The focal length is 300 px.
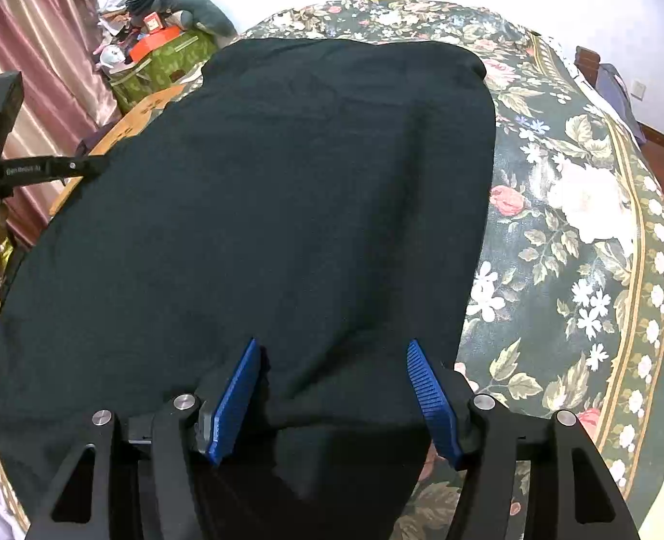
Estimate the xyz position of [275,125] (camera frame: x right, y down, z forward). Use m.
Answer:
(-0.036, -0.092, 0.172)

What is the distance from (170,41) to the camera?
3.299ft

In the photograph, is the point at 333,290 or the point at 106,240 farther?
the point at 106,240

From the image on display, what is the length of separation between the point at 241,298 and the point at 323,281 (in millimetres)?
38

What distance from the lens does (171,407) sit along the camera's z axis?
69 millimetres

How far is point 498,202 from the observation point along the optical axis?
0.445 feet

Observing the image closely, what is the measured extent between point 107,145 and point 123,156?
0.657 m

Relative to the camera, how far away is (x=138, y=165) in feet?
0.618

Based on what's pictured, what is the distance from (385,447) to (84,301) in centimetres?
17.7

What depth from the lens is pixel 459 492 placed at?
91 mm

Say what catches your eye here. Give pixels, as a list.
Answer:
- pink curtain (42, 48)

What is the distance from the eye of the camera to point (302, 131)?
165 mm

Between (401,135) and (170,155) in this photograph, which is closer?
(401,135)

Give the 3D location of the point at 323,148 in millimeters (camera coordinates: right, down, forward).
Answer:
(-5, -68, 157)

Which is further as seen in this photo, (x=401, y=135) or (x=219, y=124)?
(x=219, y=124)

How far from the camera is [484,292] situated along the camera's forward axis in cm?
12.8

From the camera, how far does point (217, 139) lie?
0.179m

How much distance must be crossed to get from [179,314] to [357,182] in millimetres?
107
